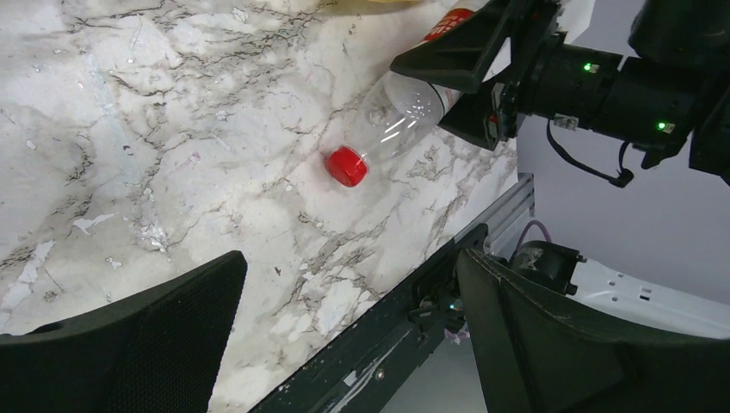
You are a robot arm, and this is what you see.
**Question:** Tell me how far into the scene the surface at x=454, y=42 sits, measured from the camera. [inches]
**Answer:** Looks like 11.2 in.

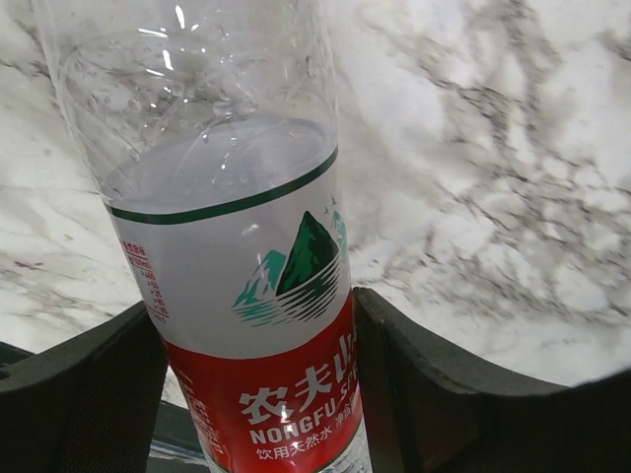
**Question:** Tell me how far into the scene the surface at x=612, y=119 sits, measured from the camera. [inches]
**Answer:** Looks like 8.9 in.

